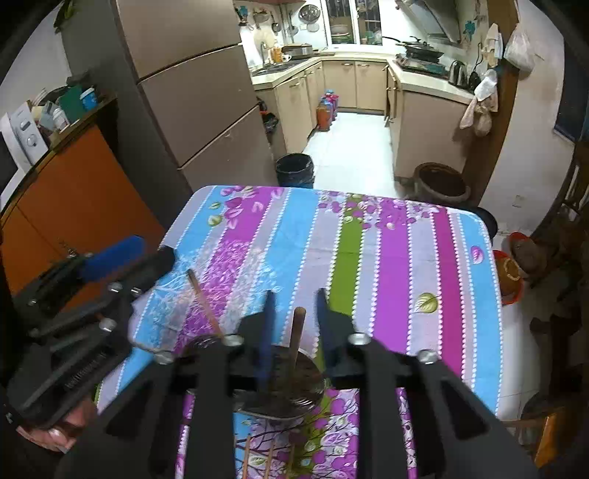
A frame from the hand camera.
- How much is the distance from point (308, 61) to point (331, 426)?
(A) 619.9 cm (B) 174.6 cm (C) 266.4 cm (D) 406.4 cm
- C
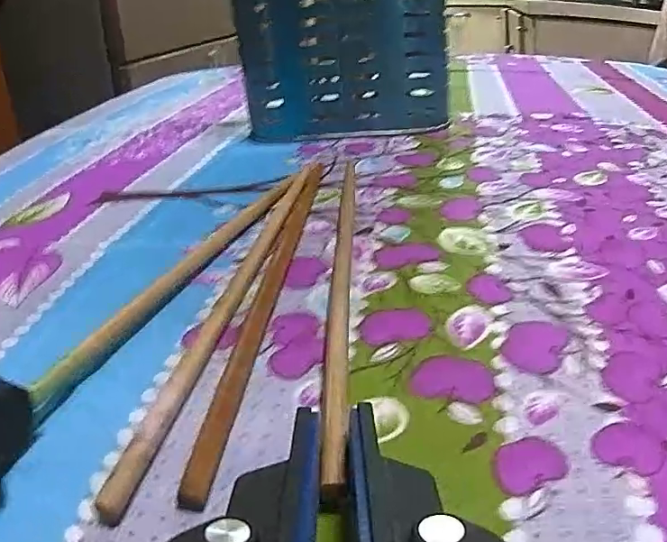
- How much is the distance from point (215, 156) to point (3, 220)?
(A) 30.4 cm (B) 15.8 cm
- B
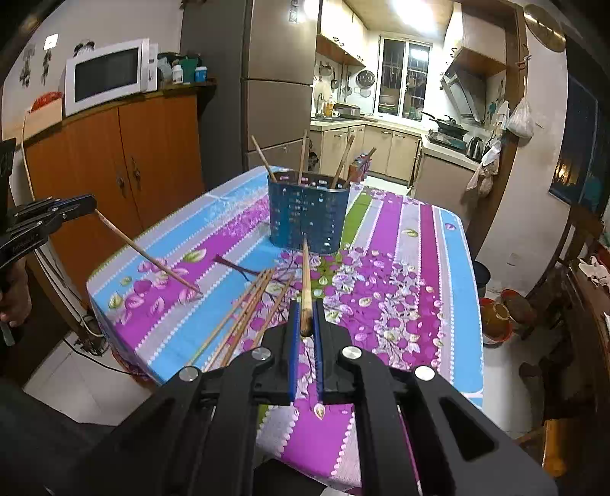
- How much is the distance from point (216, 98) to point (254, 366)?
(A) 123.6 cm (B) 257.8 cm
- A
